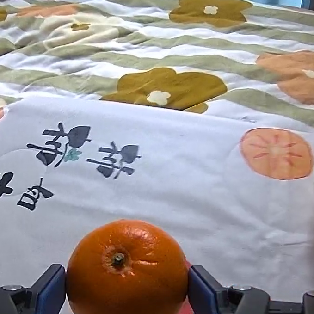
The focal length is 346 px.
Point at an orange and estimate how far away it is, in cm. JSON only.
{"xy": [127, 279], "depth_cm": 12.0}
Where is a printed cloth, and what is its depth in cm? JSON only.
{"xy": [212, 201], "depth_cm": 29.8}
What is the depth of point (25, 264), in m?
0.274
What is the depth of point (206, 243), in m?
0.271
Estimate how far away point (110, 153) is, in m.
0.353
